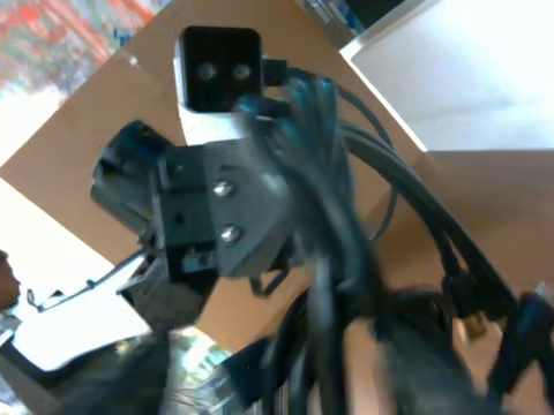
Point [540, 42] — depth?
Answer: 55.4 cm.
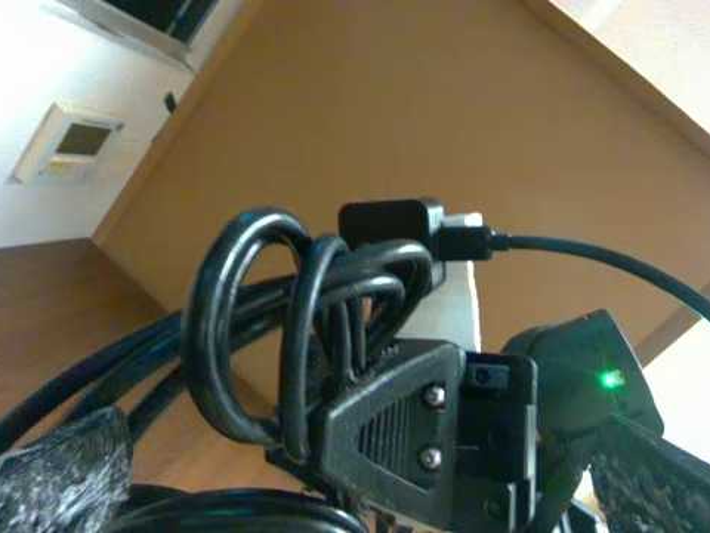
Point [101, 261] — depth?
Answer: 89.2 cm.
